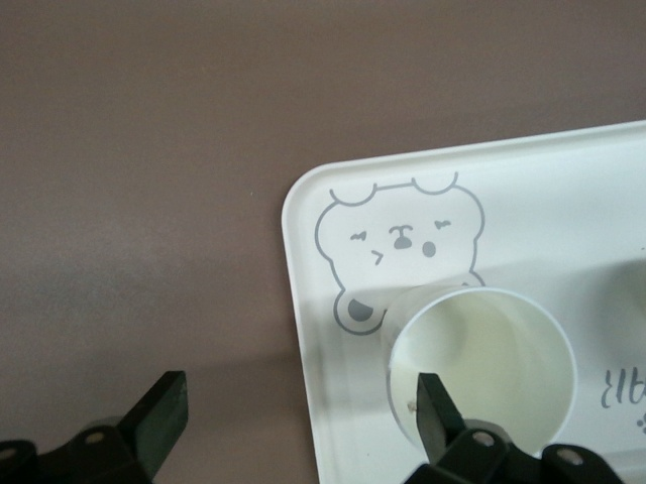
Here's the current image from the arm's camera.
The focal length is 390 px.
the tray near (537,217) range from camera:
239 millimeters
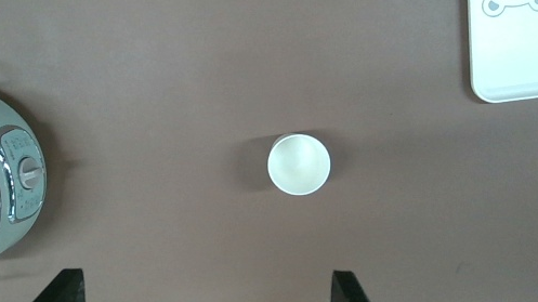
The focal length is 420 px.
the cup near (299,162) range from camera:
557 millimeters
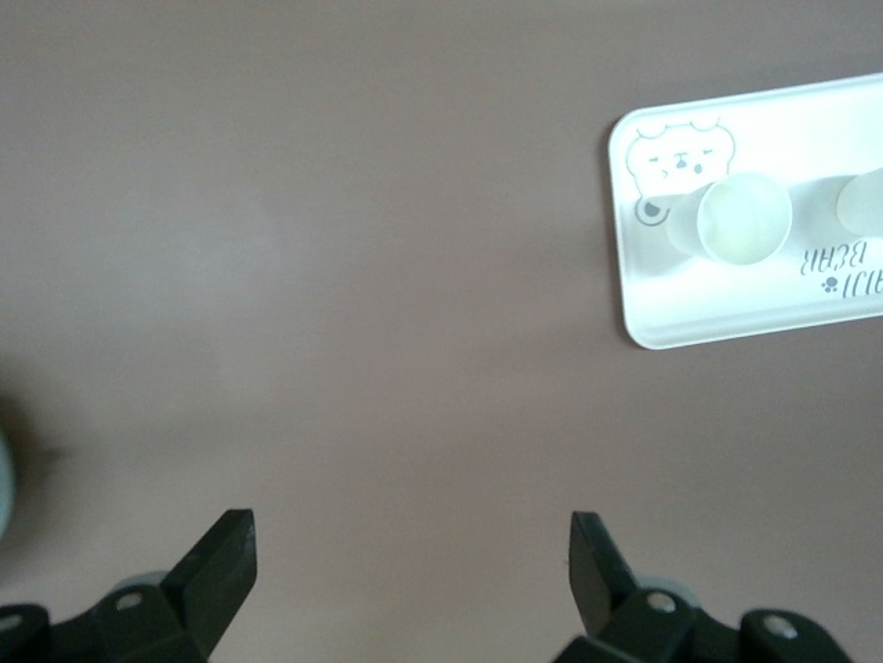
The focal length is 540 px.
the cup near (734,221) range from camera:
466 millimeters
